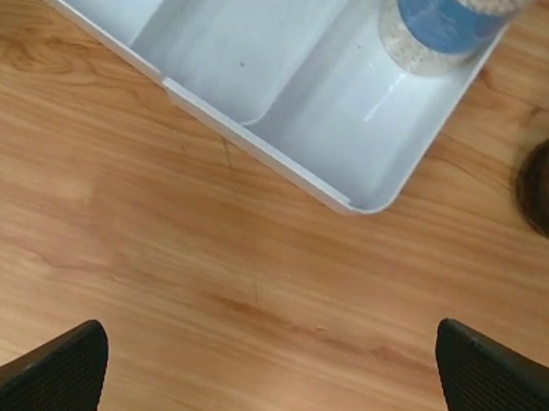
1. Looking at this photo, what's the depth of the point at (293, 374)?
Roughly 32.7 cm.
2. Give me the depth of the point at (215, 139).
Roughly 33.6 cm.
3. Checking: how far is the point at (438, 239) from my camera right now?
Roughly 33.7 cm.
